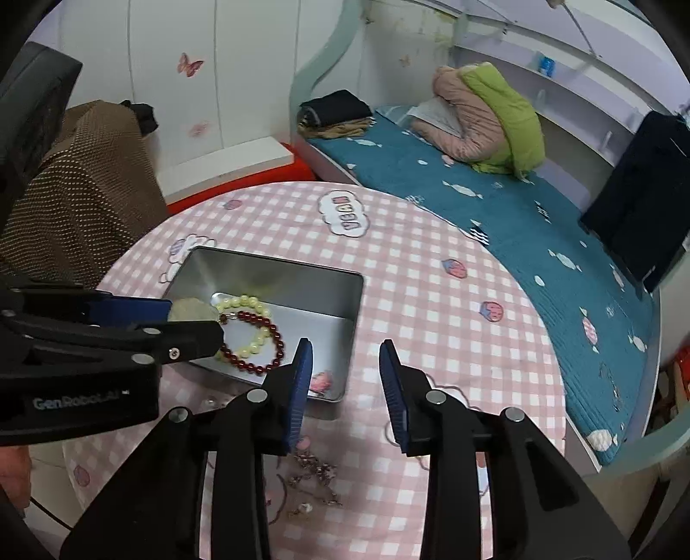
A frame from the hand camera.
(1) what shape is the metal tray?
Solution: rectangular
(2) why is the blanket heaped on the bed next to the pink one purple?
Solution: it's not purple, the blanket next to the pink one is lime green.
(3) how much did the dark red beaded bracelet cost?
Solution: can't tell from the photo
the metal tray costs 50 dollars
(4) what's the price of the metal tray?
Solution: 50 dollars
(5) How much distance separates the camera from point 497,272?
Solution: 290 mm
